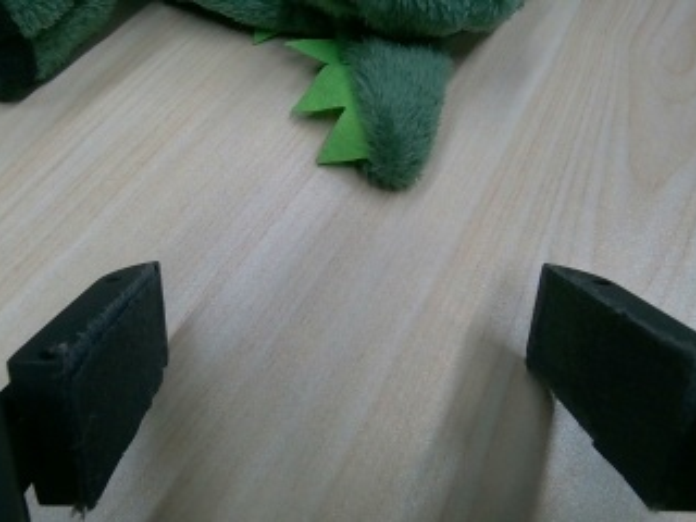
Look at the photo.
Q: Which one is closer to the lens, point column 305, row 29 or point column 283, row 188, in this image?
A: point column 283, row 188
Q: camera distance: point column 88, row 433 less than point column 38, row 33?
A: yes
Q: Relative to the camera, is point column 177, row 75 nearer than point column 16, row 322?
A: no
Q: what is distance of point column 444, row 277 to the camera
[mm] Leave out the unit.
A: 116
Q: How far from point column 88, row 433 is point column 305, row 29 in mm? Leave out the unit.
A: 134
